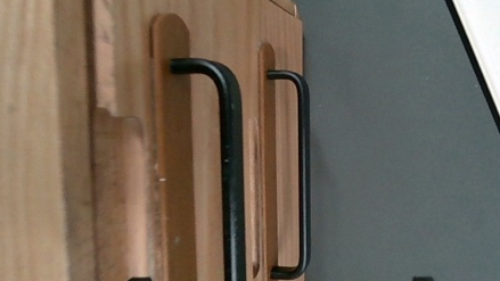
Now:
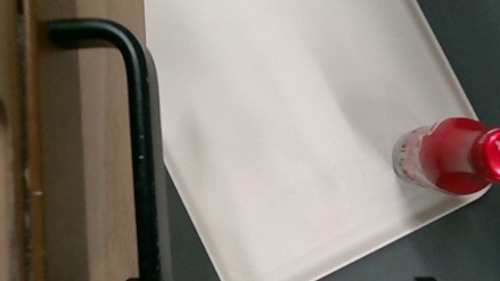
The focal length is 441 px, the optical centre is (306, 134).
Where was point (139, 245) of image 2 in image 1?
moved
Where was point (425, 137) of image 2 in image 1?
out of view
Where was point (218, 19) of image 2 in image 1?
out of view
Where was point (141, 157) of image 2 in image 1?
moved
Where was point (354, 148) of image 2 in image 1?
out of view
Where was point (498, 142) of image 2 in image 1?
out of view
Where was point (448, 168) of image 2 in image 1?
out of view
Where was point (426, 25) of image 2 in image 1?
out of view
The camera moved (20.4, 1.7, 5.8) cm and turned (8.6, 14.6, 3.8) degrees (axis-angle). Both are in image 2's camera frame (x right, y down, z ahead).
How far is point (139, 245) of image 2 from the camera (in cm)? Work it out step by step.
Match in image 1: it moved, so can't triangulate
Depth by eye ≈ 13.4 cm
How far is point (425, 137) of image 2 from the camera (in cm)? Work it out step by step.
Match in image 1: out of view, so can't triangulate
Depth by eye ≈ 30.4 cm
